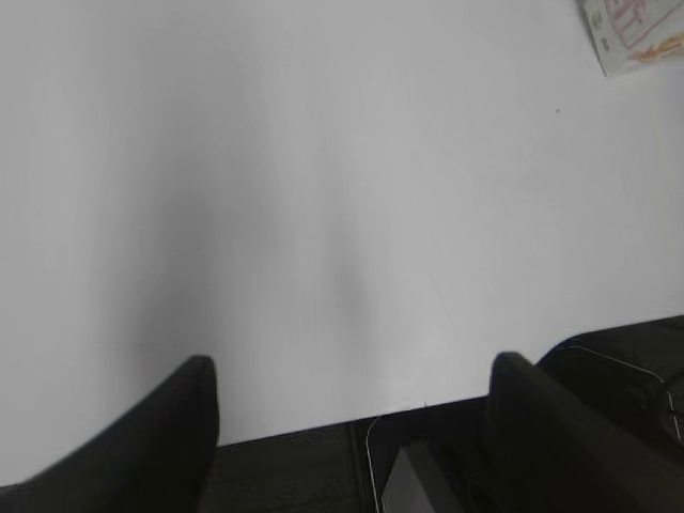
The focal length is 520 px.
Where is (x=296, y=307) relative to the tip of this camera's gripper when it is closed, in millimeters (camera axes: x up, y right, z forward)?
(-6, -31, 189)

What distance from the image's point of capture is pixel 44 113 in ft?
1.117

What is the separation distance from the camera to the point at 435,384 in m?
0.297

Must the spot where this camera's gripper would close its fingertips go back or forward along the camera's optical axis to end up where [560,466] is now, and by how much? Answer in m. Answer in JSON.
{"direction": "back", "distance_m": 0.034}

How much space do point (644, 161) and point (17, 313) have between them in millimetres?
384

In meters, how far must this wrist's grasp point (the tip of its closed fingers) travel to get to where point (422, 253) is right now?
0.192

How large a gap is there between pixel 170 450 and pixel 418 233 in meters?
0.231

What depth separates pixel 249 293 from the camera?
0.313m

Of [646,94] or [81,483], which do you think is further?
[646,94]

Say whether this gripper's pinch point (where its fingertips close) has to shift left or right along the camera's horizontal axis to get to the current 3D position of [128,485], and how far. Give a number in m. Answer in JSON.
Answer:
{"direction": "left", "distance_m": 0.033}

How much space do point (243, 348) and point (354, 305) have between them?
7.1 cm

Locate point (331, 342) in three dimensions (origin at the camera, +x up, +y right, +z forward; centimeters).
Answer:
(-5.9, -0.8, 30.5)

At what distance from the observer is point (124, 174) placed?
33.0 centimetres

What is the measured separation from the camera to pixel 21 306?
0.326 meters

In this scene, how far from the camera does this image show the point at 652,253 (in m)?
0.295

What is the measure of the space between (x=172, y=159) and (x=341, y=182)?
10.7 centimetres

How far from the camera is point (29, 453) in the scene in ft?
1.042

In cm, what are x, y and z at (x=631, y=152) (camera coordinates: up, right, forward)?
(5.1, 16.3, 30.2)

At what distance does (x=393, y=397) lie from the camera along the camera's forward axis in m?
0.299

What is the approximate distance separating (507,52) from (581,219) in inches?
4.27

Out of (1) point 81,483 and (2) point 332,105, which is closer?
(1) point 81,483

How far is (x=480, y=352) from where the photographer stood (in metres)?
0.296

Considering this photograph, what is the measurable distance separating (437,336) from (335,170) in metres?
0.115

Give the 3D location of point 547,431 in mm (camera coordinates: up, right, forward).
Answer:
(-33, 35, 91)
